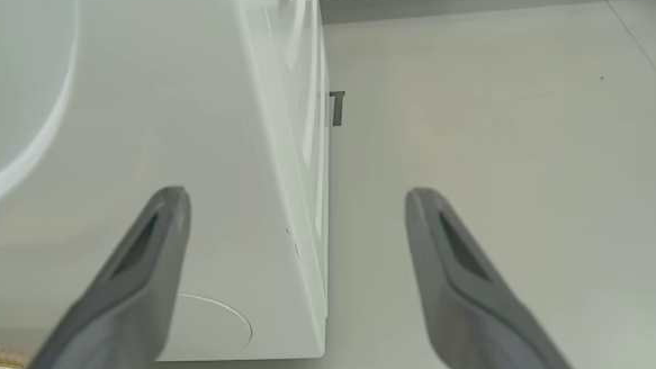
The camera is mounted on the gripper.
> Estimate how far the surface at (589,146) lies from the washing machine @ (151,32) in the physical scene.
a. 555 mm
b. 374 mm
a
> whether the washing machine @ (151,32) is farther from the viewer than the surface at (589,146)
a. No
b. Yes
a
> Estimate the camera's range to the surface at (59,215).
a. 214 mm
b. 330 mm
b
